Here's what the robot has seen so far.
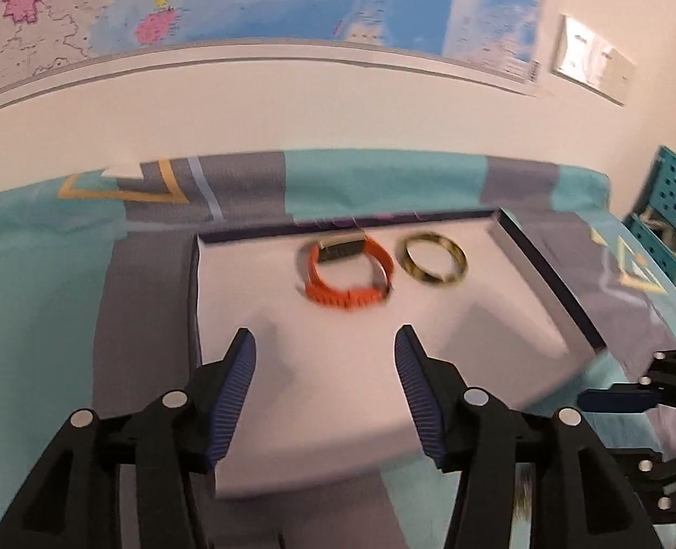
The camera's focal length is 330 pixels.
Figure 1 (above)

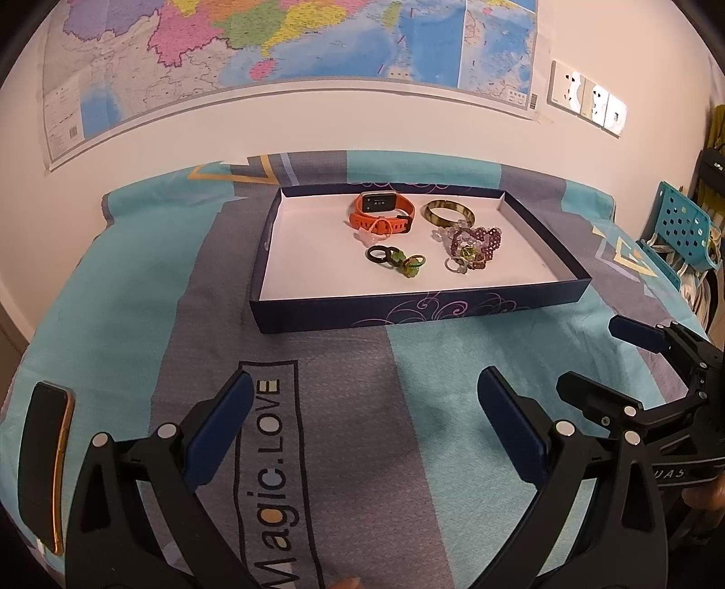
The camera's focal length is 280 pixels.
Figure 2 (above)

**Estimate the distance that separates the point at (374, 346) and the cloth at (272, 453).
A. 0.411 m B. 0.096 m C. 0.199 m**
B

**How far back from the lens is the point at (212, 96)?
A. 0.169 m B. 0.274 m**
B

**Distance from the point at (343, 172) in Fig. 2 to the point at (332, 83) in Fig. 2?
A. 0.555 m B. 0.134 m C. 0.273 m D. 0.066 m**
B

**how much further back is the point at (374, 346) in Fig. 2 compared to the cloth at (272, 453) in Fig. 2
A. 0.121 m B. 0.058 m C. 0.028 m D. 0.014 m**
B

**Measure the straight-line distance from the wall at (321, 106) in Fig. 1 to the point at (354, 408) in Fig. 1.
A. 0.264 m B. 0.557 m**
A

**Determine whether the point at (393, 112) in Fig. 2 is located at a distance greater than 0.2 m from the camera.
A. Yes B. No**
A

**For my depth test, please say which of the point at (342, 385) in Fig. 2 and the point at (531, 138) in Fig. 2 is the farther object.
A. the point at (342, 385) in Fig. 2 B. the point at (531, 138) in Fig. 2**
B

